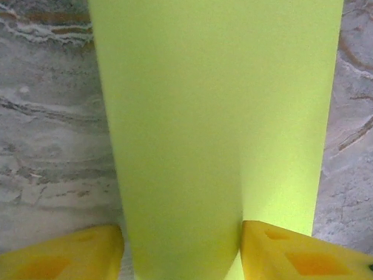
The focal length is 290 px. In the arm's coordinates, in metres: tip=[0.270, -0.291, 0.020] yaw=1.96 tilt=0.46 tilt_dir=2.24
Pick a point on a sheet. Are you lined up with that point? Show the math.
Sheet: at (214, 98)
Spot straight below the gripper: (177, 237)
Error right in the image: about 0.009 m
Error up in the image: about 0.045 m
Image right, in the arm's axes = (cos(yaw), sin(yaw)) = (cos(1.96), sin(1.96)) = (-0.379, 0.925)
Image up, in the arm's axes = (-sin(yaw), cos(yaw)) = (-0.925, -0.379)
Move = error right * image right + error up * image up = 0.009 * (-0.379, 0.925) + 0.045 * (-0.925, -0.379) = (-0.045, -0.009) m
Target = tip + move = (0.270, -0.291) + (-0.045, -0.009) = (0.225, -0.300) m
Length of the move = sqrt((-0.045)^2 + (-0.009)^2) = 0.046 m
Lined up (within 0.02 m)? 0.046 >= 0.02, so no
